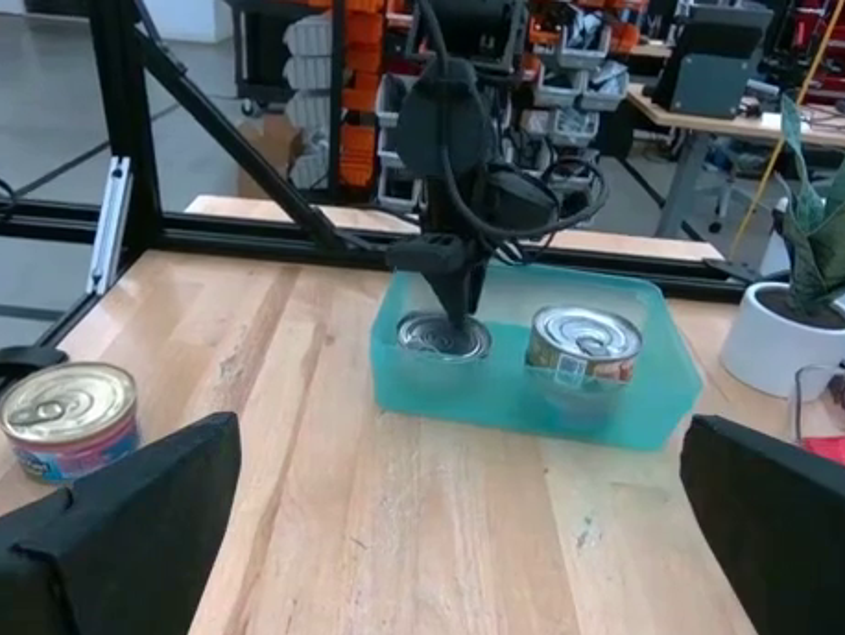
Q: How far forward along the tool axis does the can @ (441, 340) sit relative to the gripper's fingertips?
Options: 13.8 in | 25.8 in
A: 13.8 in
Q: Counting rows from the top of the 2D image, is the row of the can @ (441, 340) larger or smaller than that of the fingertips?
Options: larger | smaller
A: smaller
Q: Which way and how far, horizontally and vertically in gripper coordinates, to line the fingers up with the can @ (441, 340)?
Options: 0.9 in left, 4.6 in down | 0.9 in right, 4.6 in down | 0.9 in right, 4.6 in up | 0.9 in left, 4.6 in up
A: 0.9 in right, 4.6 in down
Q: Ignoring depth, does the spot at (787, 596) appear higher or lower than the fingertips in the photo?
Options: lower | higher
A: lower
